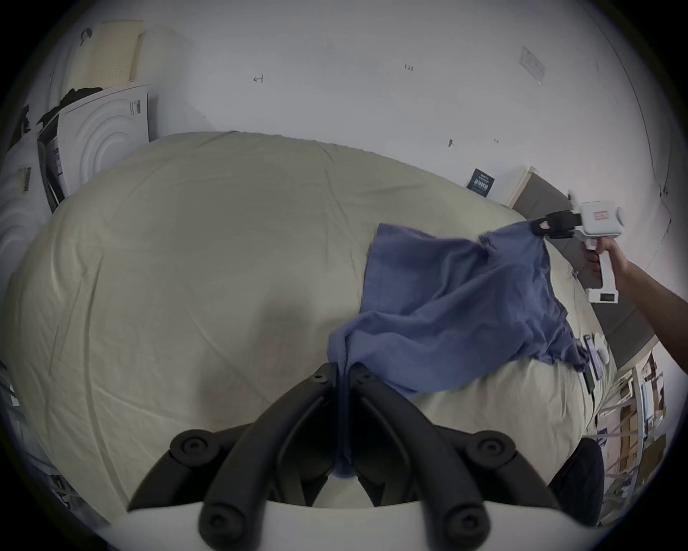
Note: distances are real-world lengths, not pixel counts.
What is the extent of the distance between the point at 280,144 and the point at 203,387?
0.73 meters

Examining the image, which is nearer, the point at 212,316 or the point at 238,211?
the point at 212,316

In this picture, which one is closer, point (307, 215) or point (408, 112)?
point (307, 215)

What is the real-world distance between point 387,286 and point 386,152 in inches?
35.63

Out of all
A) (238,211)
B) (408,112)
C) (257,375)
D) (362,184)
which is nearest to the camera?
(257,375)

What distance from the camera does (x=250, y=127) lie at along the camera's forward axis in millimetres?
735

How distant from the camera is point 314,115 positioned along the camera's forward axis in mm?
728

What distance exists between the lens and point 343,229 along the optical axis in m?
0.30

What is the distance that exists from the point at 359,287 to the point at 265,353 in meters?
0.12

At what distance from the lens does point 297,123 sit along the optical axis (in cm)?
75.2

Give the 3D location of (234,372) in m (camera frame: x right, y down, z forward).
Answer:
(-0.090, 0.079, 0.140)

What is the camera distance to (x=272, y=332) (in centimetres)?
17.2

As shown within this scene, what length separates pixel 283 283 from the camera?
0.21 meters

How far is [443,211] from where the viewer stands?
468 mm

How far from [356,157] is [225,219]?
548 millimetres

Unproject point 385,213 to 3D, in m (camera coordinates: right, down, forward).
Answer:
(0.075, -0.116, 0.362)

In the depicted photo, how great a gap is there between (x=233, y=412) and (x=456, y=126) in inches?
48.83

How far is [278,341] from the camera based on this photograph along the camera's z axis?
0.17 m

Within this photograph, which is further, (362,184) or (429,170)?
(429,170)

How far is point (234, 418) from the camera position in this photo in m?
0.12

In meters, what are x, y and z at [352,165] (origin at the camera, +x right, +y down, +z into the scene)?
(0.023, -0.321, 0.535)

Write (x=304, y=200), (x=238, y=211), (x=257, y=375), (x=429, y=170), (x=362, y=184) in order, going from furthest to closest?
(x=429, y=170)
(x=362, y=184)
(x=304, y=200)
(x=238, y=211)
(x=257, y=375)

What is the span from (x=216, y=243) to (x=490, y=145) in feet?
4.30
